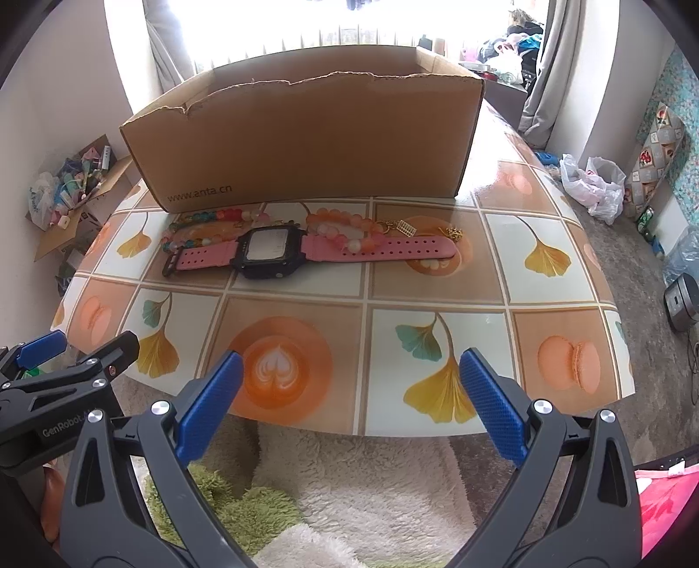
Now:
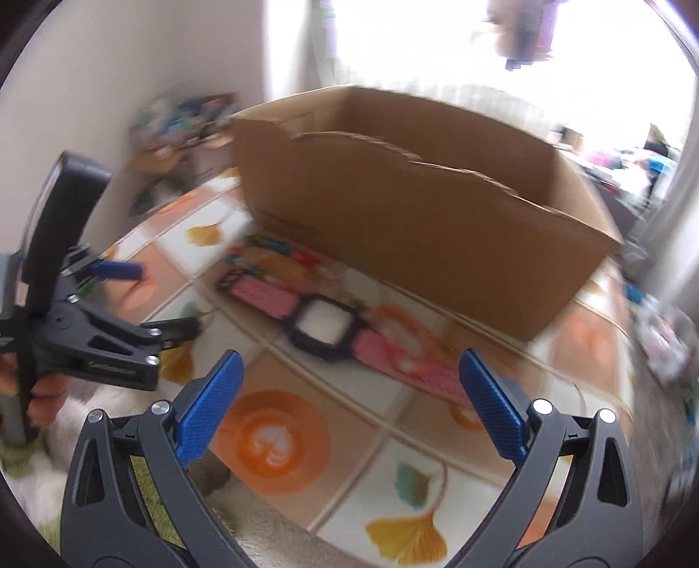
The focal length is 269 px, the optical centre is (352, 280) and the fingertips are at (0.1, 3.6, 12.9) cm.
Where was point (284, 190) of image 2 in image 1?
[189, 163]
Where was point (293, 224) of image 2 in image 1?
[208, 193]
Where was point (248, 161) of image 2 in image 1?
[150, 160]
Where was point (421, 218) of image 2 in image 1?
[312, 127]
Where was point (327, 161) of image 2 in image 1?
[218, 116]
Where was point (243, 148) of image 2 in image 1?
[141, 151]
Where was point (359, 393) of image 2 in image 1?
[326, 287]
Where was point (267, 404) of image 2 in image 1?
[253, 338]
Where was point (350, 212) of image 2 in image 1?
[251, 151]
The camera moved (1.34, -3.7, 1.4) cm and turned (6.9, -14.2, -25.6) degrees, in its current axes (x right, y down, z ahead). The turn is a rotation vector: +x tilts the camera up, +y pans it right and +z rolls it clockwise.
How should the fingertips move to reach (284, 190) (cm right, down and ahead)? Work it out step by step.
Match in image 1: (189, 163)
Lens distortion: too large to triangulate
Estimated depth ≈ 17.4 cm
Right of the camera ≈ -4.7 cm
Down from the camera ≈ -6.2 cm
From the fingertips = (right, down, depth) - fingertips = (-4.7, -6.2, 17.4) - (0.1, 3.6, 12.9) = (-4.8, -9.8, 4.5) cm
If I closed now, would that point be between the fingertips? no
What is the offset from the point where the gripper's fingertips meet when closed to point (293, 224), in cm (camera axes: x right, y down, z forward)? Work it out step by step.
Match in image 1: (208, 193)
Lens distortion: too large to triangulate
Estimated depth ≈ 19.5 cm
Right of the camera ≈ -4.5 cm
Down from the camera ≈ -4.2 cm
From the fingertips = (right, down, depth) - fingertips = (-4.5, -4.2, 19.5) - (0.1, 3.6, 12.9) = (-4.6, -7.8, 6.6) cm
If I closed now, would that point be between the fingertips? no
